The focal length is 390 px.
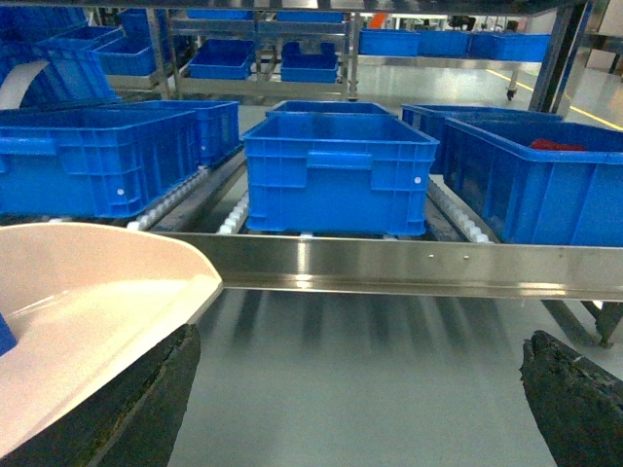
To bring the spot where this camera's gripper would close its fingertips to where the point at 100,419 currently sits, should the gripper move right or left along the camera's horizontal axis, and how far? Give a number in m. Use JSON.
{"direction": "left", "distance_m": 0.047}

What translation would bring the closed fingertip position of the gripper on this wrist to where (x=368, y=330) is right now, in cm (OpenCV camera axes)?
(10.8, 18.8, 82.0)

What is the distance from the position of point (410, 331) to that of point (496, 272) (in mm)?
316

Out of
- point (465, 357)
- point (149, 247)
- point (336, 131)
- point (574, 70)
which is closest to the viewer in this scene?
point (149, 247)

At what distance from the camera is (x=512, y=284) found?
675 mm

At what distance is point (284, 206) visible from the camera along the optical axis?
666mm

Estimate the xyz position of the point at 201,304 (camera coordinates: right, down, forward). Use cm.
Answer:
(-7.8, 4.2, 26.0)

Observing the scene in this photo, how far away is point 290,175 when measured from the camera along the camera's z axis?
25.20 inches

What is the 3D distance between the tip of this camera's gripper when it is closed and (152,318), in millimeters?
182

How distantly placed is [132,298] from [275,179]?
394 mm

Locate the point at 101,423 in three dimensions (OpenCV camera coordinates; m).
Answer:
(-0.037, 0.031, 0.066)

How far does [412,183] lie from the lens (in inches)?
25.39

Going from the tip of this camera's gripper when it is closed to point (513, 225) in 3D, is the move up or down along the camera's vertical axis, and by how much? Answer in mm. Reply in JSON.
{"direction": "up", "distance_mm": 51}

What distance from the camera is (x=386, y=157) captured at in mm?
622

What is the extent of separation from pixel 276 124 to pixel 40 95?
687 millimetres

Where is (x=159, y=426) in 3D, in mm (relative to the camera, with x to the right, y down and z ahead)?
(-33, 38, 80)

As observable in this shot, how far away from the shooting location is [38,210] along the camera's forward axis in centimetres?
71.5

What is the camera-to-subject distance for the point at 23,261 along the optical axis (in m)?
0.278

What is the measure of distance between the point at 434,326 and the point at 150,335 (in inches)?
31.97

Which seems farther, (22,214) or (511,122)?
(511,122)

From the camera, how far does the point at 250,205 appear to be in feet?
2.178

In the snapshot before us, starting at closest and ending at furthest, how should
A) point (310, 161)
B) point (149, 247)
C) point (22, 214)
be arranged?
point (149, 247) → point (310, 161) → point (22, 214)

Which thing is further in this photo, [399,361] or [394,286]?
[399,361]

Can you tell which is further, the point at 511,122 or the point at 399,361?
the point at 511,122

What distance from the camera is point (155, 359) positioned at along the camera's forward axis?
0.270 feet

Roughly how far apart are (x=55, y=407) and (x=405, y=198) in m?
0.557

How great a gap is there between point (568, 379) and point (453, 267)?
0.584m
